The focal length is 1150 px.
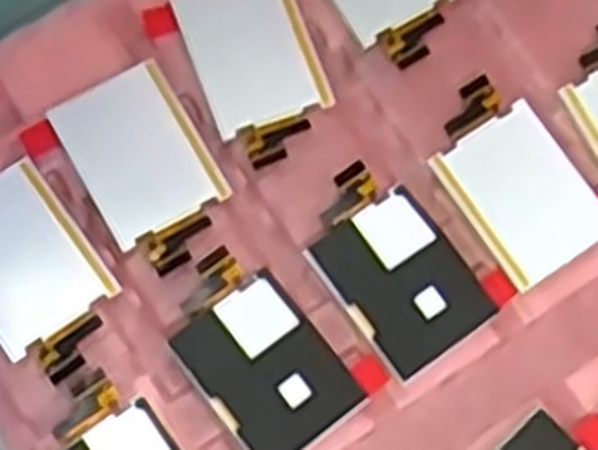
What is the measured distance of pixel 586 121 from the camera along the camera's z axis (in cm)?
33.5

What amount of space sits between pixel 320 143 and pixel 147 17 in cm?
6.3

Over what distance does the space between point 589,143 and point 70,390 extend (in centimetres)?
16.3

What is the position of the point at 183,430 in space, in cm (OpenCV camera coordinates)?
(-3.1, 5.6, 31.5)

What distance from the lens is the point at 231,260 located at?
319 mm

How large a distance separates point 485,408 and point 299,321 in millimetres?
58

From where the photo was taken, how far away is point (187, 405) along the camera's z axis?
31.7 cm

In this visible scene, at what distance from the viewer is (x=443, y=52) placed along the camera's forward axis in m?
0.337

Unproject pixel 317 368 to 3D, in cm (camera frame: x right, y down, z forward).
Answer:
(0.5, 3.9, 31.2)

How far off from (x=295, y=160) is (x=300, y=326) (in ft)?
0.157

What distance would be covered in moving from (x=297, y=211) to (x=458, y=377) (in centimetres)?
6.5

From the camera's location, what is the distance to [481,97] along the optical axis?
0.332 metres

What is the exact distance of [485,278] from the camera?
327mm

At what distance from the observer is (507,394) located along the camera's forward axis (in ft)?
1.054

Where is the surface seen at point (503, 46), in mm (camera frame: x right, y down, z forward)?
(60, -52, 338)

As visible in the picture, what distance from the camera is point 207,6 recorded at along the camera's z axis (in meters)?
0.336

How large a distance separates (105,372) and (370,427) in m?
0.074

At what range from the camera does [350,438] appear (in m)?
0.317
